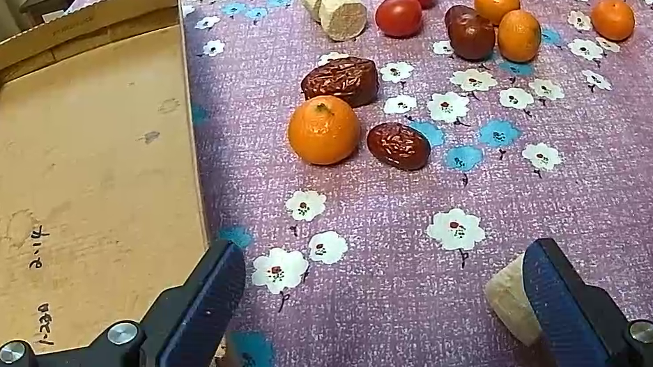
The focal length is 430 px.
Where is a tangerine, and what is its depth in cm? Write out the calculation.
Pixel: (325, 129)
Opposite edges: (291, 146), (355, 114)
Size in pixels = sqrt((355 - 291)^2 + (146 - 114)^2) = 72 px
True size: about 3.5 cm
Distance from the camera = focal length * true size / size in pixels = 430 * 3.5 / 72 = 20.9 cm
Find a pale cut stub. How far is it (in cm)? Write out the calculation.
Pixel: (343, 17)
Opposite edges: (319, 17), (367, 13)
Size in pixels = sqrt((367 - 319)^2 + (17 - 13)^2) = 48 px
True size: about 3.3 cm
Distance from the camera = focal length * true size / size in pixels = 430 * 3.3 / 48 = 29.6 cm
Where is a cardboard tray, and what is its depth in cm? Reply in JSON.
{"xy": [61, 208], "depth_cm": 19.3}
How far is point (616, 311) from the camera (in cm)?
7.6
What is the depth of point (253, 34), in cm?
30.9
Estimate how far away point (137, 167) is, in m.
0.22
